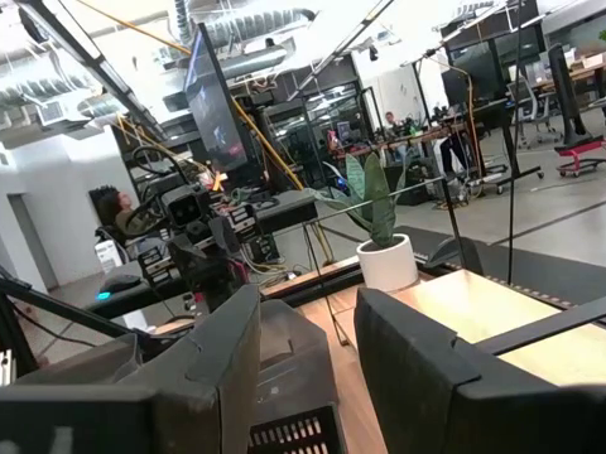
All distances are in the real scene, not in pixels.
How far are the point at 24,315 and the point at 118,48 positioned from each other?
145.82 inches

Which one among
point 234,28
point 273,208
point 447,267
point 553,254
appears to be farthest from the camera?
point 234,28

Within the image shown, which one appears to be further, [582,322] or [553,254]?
[553,254]

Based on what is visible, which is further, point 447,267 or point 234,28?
point 234,28

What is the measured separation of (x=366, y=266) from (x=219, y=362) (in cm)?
68.5

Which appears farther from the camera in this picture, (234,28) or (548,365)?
(234,28)

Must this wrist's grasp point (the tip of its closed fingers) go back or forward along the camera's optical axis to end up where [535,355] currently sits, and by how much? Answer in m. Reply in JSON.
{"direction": "forward", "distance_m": 0.262}

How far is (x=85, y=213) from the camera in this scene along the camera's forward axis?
4.232m

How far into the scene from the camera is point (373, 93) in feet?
13.662

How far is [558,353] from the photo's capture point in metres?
0.366

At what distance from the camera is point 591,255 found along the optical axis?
7.507ft

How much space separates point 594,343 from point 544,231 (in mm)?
2774

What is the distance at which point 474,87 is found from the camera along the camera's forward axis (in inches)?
146.79

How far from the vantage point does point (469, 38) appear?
3.804 m

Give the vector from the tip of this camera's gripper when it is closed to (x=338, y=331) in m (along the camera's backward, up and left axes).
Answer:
(-0.497, -0.134, -0.049)

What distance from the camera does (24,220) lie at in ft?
13.426

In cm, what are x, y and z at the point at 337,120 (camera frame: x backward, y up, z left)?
(-423.7, 109.5, -34.6)

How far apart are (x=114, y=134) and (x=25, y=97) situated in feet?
3.008

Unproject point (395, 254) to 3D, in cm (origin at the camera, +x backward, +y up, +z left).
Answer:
(-70.9, -4.6, -15.6)

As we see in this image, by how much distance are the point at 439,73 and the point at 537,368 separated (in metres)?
3.998

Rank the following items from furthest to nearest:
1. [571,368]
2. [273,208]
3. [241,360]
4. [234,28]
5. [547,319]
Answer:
[234,28], [273,208], [547,319], [571,368], [241,360]

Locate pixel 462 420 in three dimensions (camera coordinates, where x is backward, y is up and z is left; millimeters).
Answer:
(-60, -28, -23)

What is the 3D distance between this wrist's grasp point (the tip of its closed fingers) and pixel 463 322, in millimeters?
399

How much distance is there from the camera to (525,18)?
3.299 metres

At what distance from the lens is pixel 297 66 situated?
13.989 ft

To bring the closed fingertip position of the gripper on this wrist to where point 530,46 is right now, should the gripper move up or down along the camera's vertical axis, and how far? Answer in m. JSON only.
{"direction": "up", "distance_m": 1.613}

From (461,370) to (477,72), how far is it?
4.147 m
